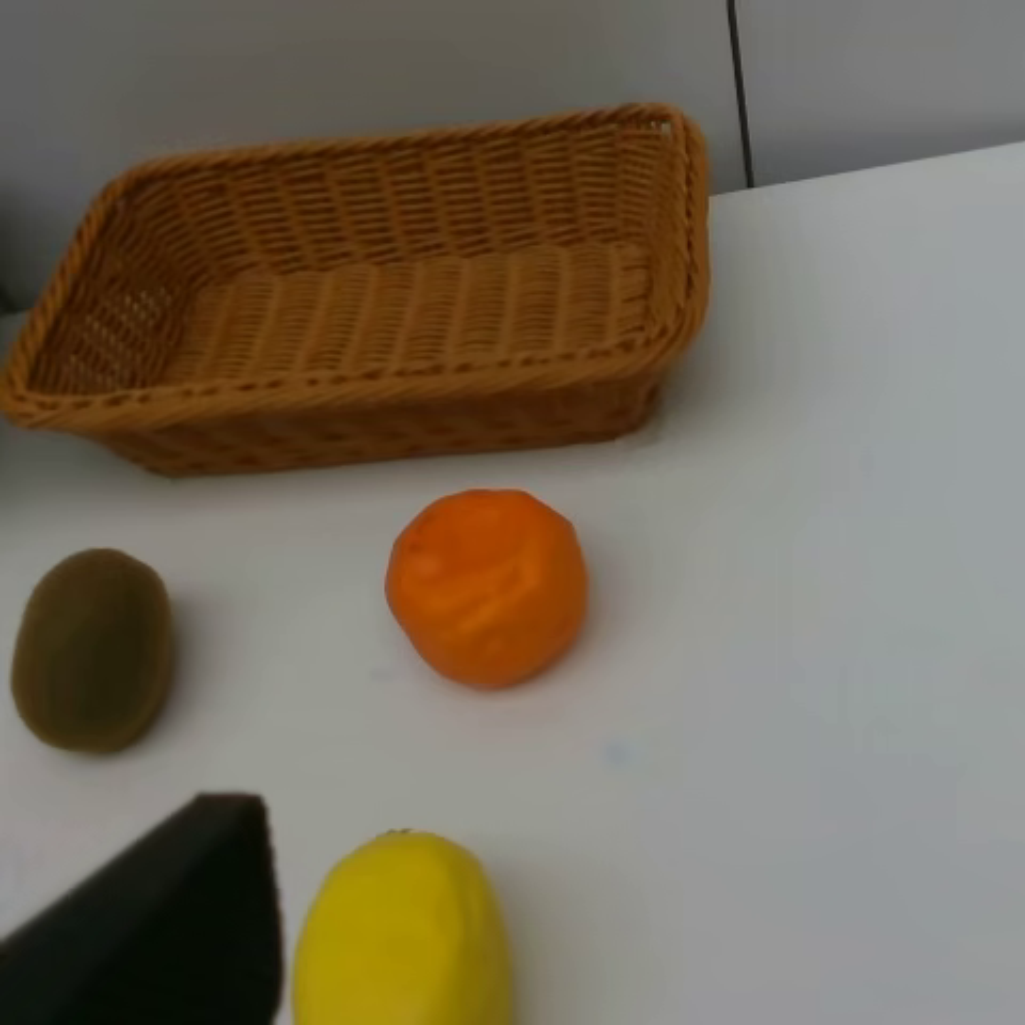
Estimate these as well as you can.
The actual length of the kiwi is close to 7.5 centimeters.
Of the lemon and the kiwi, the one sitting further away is the kiwi.
